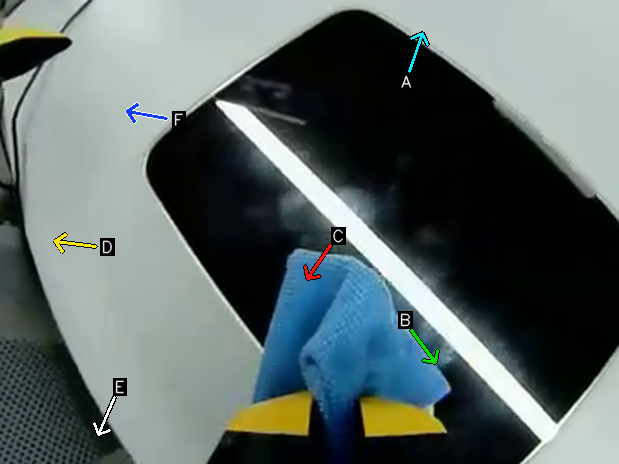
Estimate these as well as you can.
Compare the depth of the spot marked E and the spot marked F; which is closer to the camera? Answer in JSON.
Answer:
{"answer": "spot marked E"}
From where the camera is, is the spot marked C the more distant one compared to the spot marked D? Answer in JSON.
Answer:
{"answer": false}
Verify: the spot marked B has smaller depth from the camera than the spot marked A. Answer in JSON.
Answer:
{"answer": true}
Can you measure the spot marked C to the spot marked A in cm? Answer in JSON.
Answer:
{"answer_cm": 16}
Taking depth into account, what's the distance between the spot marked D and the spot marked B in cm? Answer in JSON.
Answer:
{"answer_cm": 22}
